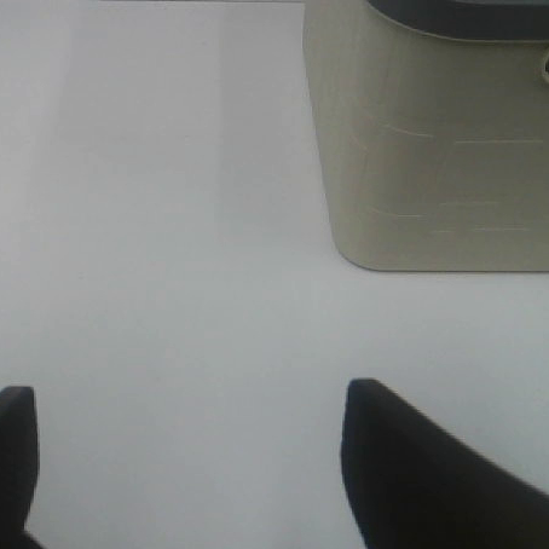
the beige basket at (439, 144) separation from fingertips: 26.9 centimeters
